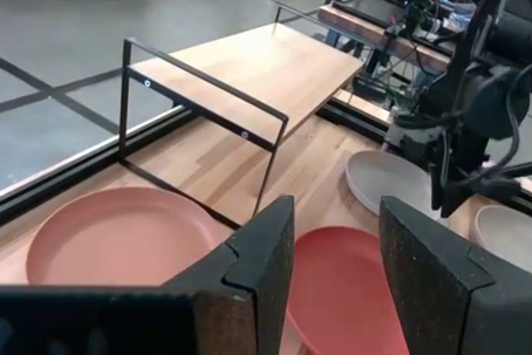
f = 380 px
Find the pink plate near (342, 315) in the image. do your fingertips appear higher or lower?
higher
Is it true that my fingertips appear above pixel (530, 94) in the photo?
no
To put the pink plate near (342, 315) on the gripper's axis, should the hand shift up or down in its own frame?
down
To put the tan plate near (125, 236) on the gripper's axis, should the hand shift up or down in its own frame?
down
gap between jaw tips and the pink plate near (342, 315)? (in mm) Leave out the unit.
349
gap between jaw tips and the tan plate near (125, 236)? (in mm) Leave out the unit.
384
